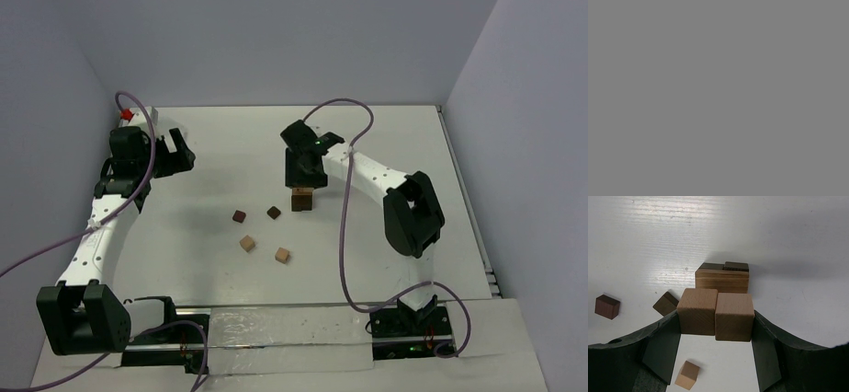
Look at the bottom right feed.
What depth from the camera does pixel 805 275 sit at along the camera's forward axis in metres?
0.209

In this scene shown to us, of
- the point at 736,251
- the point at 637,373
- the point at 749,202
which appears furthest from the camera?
the point at 736,251

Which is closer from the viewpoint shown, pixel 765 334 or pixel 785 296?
pixel 765 334

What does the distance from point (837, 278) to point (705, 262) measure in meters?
0.174

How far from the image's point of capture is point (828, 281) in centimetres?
20.9

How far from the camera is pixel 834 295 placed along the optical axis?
0.708 ft

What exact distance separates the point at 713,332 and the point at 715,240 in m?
0.118

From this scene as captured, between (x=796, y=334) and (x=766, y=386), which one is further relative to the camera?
(x=796, y=334)

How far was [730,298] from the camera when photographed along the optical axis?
13.9cm

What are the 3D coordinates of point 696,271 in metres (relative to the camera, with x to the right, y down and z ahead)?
(-0.028, -0.024, 0.178)

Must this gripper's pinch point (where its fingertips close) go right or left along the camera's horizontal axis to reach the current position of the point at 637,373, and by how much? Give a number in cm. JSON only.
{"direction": "left", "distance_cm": 3.2}

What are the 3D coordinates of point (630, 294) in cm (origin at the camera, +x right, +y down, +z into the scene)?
(-14.1, 0.1, 24.6)

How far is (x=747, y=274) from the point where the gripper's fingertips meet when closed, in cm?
5.7

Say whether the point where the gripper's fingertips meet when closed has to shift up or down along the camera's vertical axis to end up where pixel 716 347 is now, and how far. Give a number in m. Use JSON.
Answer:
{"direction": "down", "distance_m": 0.074}

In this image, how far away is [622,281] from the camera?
238 millimetres

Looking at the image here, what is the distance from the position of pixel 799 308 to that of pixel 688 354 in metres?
0.200

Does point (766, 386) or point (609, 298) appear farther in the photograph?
point (609, 298)

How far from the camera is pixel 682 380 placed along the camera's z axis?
0.270 m

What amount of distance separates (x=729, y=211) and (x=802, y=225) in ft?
0.287

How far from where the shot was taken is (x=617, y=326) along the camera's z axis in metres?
0.274

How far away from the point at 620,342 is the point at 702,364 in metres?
0.243

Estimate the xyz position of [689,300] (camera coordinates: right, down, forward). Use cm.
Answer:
(-2.7, 0.6, 13.5)

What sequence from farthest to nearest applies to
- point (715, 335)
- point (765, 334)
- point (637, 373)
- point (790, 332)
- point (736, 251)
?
point (790, 332) → point (736, 251) → point (715, 335) → point (765, 334) → point (637, 373)

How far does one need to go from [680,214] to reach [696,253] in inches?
1.97

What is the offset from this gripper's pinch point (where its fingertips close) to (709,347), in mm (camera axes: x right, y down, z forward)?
(-15, 74, 124)

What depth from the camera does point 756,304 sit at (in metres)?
0.232

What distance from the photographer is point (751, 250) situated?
20.3 cm
